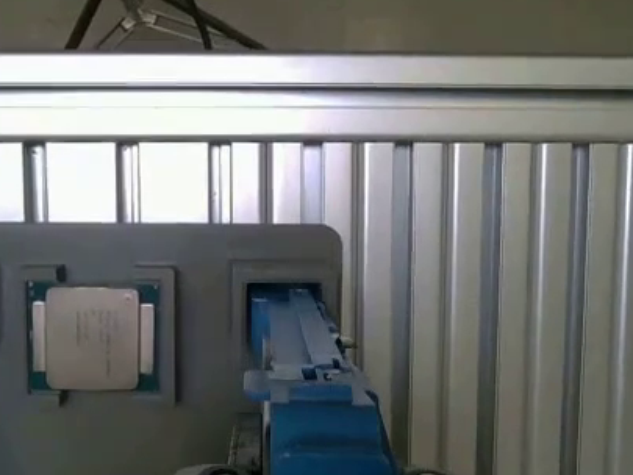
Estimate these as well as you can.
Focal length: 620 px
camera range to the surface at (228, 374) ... 255 millimetres
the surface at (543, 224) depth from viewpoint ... 294 millimetres
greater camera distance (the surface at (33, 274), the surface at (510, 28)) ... the surface at (510, 28)
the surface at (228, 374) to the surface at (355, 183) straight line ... 100 millimetres
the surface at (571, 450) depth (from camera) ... 299 millimetres
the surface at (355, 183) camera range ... 279 millimetres
